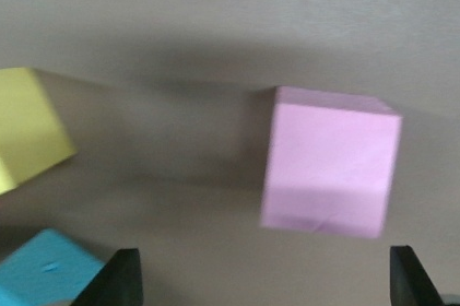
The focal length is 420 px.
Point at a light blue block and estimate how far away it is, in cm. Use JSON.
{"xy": [49, 270], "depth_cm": 24.6}
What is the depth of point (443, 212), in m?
0.27
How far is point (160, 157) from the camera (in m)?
0.26
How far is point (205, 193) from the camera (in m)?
0.27
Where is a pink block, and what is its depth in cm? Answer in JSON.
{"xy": [333, 141], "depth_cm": 20.6}
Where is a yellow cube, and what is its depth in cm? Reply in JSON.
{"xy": [3, 133], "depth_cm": 21.3}
